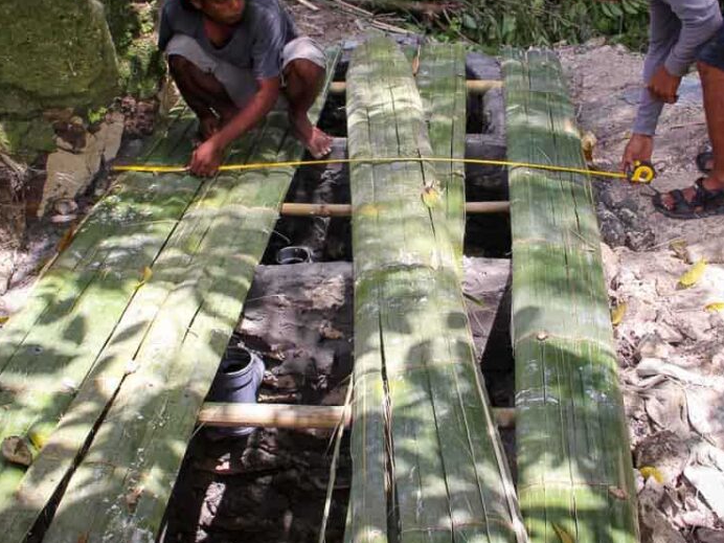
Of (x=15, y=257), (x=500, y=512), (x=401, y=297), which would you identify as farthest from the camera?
(x=15, y=257)

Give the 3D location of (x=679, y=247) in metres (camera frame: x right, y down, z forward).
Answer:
(1.25, -0.10, 3.60)

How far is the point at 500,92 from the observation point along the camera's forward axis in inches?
186

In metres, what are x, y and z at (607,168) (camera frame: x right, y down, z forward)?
(1.13, -0.47, 4.17)

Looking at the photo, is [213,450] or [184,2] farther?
[184,2]

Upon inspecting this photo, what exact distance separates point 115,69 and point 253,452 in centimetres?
184

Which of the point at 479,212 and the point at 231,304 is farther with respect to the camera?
the point at 479,212

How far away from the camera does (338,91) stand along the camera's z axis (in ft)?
15.8

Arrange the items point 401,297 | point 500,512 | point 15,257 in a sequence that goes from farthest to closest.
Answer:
point 15,257
point 401,297
point 500,512

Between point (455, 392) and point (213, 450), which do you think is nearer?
point (455, 392)

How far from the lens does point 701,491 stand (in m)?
2.47

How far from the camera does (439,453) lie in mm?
2339

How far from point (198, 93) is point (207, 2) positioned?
0.52 meters

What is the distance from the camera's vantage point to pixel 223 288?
10.2ft

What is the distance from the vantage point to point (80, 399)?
104 inches

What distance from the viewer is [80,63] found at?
3834mm

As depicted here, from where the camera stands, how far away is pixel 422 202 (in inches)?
138

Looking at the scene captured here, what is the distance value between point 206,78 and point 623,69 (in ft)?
8.48

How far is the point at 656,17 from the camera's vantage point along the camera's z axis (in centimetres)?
356

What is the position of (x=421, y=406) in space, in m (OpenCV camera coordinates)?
(0.16, 0.37, 2.49)

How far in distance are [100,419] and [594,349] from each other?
1.48 metres

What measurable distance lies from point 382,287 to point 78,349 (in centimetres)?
100

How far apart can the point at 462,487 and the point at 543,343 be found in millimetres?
714
